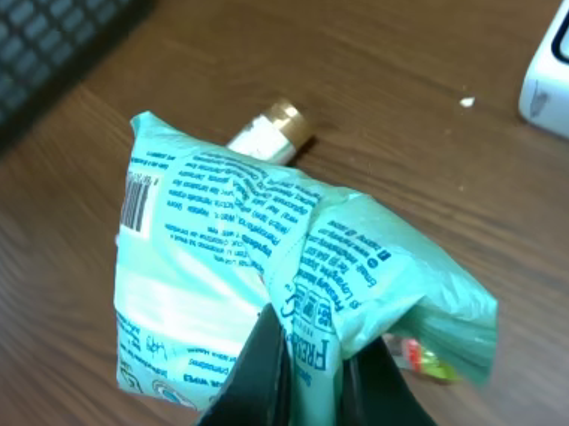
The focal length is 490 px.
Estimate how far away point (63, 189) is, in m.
0.530
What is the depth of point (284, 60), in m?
0.543
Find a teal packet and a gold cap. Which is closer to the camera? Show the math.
Teal packet: pixel (245, 236), depth ≈ 9.6 cm
Gold cap: pixel (284, 117), depth ≈ 44.1 cm
Depths: 9.6 < 44.1
Answer: teal packet
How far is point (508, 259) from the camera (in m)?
0.372
